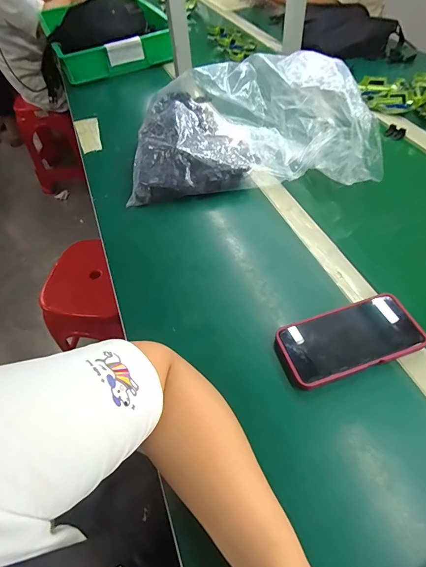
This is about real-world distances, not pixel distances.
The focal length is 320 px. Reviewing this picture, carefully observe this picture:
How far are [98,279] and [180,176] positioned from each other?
0.448m

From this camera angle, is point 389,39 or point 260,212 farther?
point 389,39

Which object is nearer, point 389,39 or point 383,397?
point 383,397

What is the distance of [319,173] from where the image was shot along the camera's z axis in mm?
641

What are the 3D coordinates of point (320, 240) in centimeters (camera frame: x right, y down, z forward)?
(17.0, -6.8, 51.2)

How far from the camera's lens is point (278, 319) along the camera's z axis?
0.433 metres

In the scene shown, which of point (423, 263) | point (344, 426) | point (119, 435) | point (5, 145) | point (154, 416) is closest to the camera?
point (119, 435)

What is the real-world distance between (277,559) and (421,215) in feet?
1.809

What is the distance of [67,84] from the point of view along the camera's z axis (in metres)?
0.939

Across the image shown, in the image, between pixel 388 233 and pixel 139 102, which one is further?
pixel 139 102

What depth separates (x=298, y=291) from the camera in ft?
1.498

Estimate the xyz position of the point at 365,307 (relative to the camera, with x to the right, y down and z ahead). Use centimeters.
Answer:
(19.6, 3.1, 41.8)

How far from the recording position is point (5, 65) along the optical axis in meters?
1.364

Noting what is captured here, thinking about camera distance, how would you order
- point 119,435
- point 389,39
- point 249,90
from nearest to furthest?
point 119,435 < point 249,90 < point 389,39

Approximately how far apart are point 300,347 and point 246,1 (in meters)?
1.550

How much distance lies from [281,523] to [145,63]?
3.682ft

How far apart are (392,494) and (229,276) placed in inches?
12.25

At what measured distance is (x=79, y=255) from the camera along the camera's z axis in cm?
93.2

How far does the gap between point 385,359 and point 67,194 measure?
1913 mm

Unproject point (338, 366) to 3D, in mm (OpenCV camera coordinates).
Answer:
(144, 95, 372)

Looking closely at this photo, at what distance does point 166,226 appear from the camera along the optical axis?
562 mm

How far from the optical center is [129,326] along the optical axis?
0.462 metres

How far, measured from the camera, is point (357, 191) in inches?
24.62
